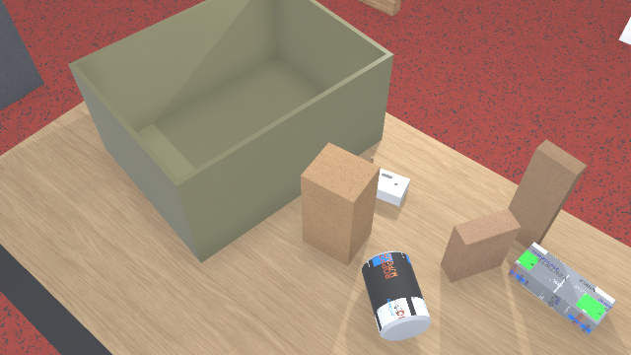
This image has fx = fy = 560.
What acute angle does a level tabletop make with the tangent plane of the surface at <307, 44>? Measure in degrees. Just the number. 90
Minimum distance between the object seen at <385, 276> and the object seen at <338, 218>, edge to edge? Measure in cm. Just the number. 3
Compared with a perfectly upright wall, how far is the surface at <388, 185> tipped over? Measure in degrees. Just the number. 90
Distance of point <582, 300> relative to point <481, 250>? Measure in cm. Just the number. 16
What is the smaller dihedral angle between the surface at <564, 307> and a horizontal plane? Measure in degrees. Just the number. 89
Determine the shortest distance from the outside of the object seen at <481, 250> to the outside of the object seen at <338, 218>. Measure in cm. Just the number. 12
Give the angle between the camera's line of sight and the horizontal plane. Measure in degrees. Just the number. 52
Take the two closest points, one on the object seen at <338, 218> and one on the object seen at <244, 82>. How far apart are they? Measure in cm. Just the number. 5
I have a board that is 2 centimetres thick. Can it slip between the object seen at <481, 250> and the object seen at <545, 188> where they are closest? Yes.
